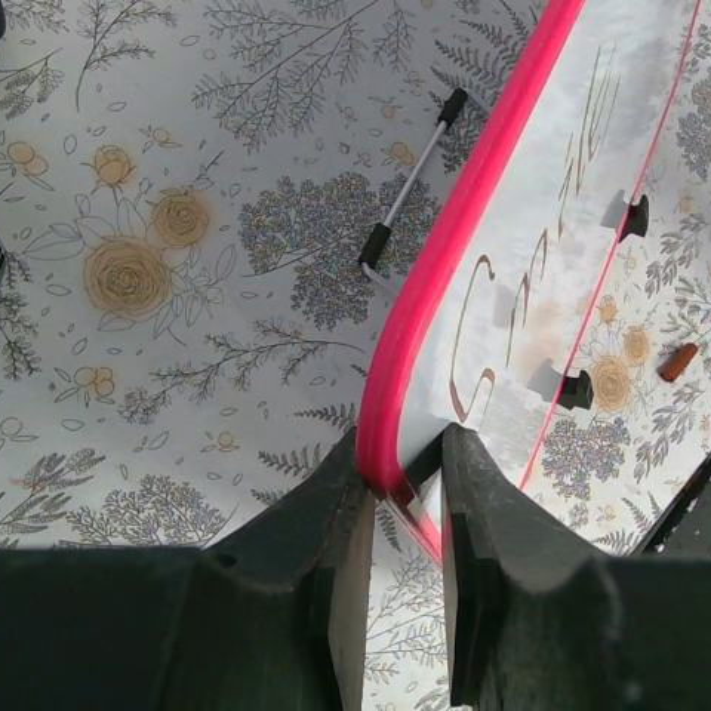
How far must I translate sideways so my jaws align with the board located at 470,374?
0.5 inches to the right
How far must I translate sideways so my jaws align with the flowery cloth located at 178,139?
4.9 inches to the left
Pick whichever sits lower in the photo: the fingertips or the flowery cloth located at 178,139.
the fingertips
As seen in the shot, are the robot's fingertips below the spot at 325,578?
no
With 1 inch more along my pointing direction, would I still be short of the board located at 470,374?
no
